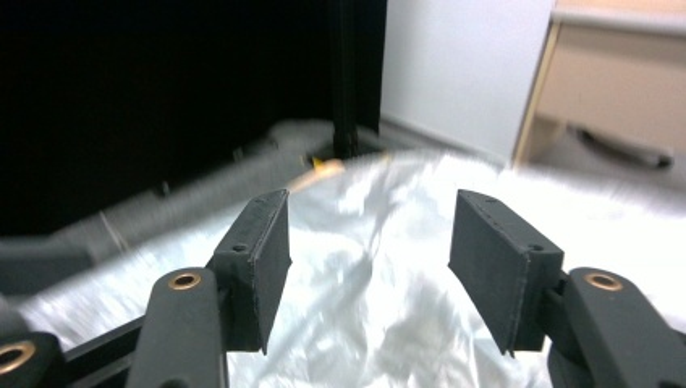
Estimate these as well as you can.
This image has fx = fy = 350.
Estimate how far from the lens the surface at x=520, y=126 is. I need it in mm.
Answer: roughly 1478mm
What distance separates the surface at x=495, y=291 from the camera? I need it in mm.
Answer: roughly 87mm
What distance separates the surface at x=83, y=167 from the camera? I need it in mm.
Answer: roughly 1181mm
What is the direct line distance between the surface at x=520, y=126 and the surface at x=457, y=99? I need it in mm.
Answer: roughly 302mm
